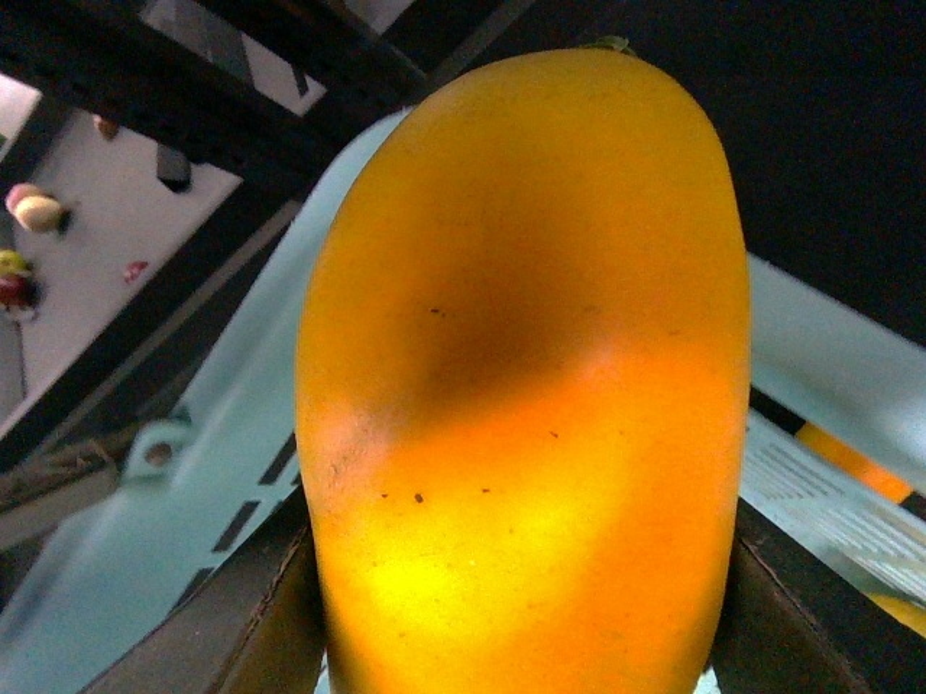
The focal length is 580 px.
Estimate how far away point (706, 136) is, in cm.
7.5
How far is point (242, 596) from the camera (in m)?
0.07
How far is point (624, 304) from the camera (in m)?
0.06
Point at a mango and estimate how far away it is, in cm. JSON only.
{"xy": [521, 392], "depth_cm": 6.3}
